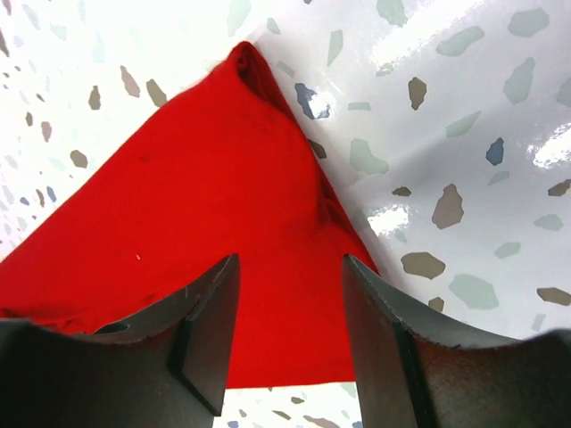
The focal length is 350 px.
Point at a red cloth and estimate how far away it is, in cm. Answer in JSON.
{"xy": [219, 177], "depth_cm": 21.3}
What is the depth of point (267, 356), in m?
0.267
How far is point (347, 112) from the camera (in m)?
0.166
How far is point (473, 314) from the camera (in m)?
0.179
